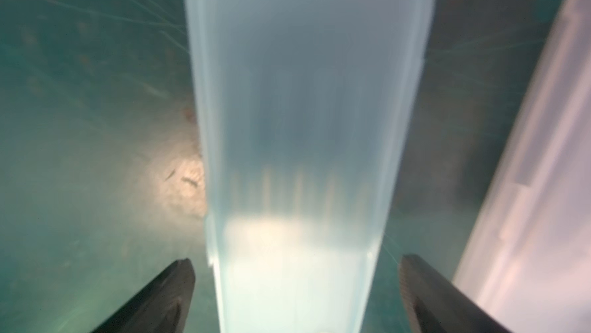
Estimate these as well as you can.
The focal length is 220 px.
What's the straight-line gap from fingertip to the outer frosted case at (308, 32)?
approx. 91 millimeters
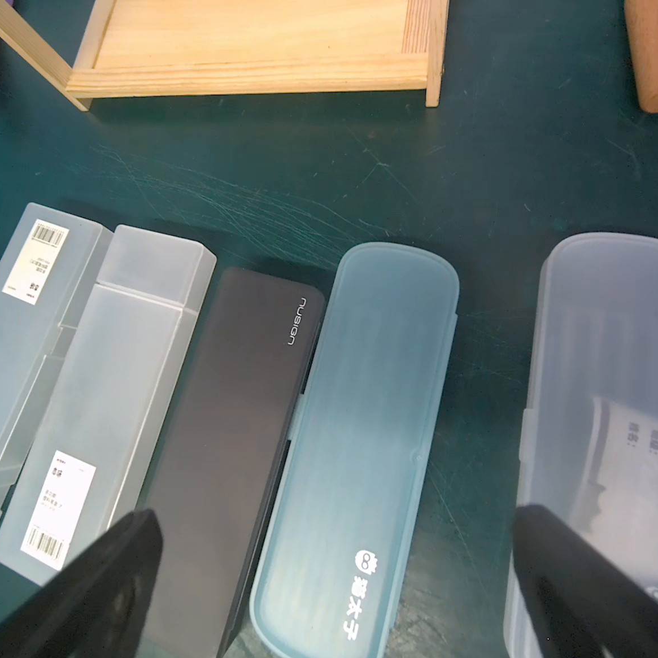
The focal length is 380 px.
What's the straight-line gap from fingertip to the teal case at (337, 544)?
approx. 124 millimeters
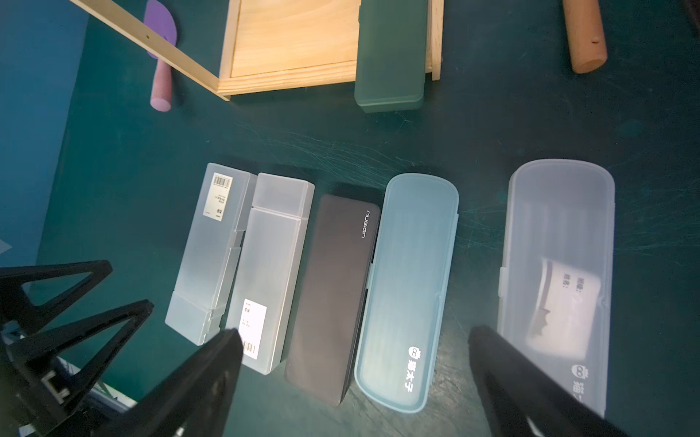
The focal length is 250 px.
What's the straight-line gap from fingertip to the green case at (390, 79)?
approx. 233 millimeters
